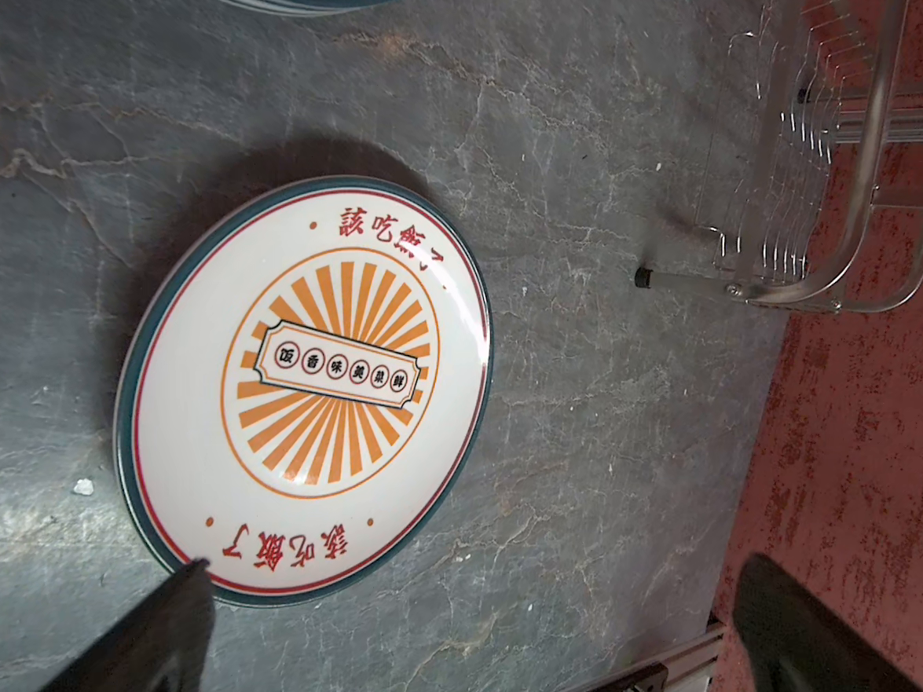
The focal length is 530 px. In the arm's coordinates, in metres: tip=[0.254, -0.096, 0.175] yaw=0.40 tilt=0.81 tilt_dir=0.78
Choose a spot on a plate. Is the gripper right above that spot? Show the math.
Plate: at (305, 382)
Where the gripper would land: (197, 366)
Error right in the picture ≈ 0.043 m
Error up in the picture ≈ -0.018 m
Picture right, in the arm's axes = (cos(yaw), sin(yaw)) = (cos(0.40), sin(0.40)) = (0.921, 0.389)
Picture up, in the arm's axes = (-sin(yaw), cos(yaw)) = (-0.389, 0.921)
Move = error right · picture right + error up · picture up = 0.043 · (0.921, 0.389) + (-0.018) · (-0.389, 0.921) = (0.047, 0.000) m
Goal = tip + move = (0.254, -0.096) + (0.047, 0.000) = (0.301, -0.096) m
Length of the move = √(0.047² + 0.000²) = 0.047 m
Lined up (within 0.02 m)? 0.047 ≥ 0.02, so no
